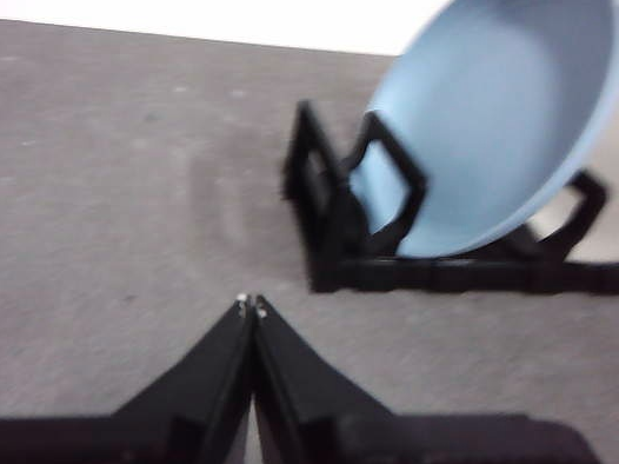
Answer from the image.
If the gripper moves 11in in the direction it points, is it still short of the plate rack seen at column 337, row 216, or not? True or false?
False
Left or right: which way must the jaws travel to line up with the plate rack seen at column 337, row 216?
Right
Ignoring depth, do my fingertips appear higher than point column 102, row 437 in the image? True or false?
True
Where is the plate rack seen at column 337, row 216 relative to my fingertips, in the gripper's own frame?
1.9in right / 1.6in down / 6.9in forward
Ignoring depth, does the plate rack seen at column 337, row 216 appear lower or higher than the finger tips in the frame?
Higher
